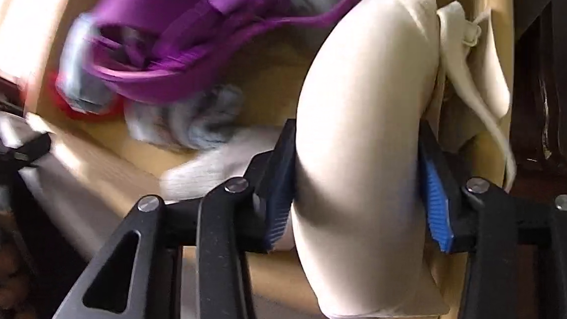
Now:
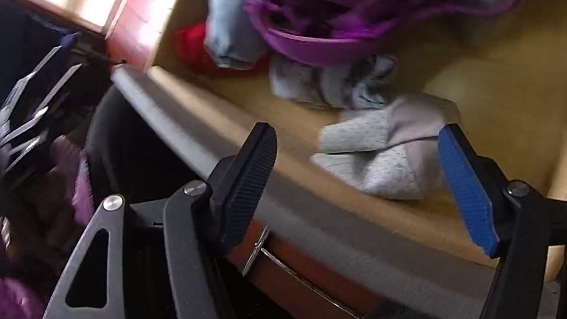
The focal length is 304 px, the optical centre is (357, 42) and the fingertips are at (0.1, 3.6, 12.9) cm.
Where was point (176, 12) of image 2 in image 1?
[50, 57]
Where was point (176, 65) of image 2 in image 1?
[55, 113]
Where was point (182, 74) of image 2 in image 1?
[59, 122]
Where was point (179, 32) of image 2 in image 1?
[51, 78]
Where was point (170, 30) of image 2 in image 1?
[45, 76]
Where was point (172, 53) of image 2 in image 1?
[50, 101]
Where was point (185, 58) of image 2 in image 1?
[61, 105]
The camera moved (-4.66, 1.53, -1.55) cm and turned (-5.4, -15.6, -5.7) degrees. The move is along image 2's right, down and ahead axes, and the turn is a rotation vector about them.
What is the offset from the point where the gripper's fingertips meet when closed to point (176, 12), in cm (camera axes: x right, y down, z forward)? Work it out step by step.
Match in image 1: (50, 57)
Lens distortion: too large to triangulate
Depth by eye ≈ 28.6 cm
Right of the camera ≈ -19.6 cm
Down from the camera ≈ -3.3 cm
Offset = (right, down, depth) − fingertips = (-19.6, -3.3, 28.6) − (0.1, 3.6, 12.9) = (-19.7, -6.9, 15.7) cm
Would the fingertips close on that exact spot? no
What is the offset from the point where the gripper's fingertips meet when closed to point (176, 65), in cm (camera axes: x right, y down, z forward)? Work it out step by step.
Match in image 1: (55, 113)
Lens distortion: too large to triangulate
Depth by eye ≈ 29.7 cm
Right of the camera ≈ -20.3 cm
Down from the camera ≈ 2.6 cm
Offset = (right, down, depth) − fingertips = (-20.3, 2.6, 29.7) − (0.1, 3.6, 12.9) = (-20.4, -1.0, 16.8) cm
Would the fingertips close on that exact spot? no
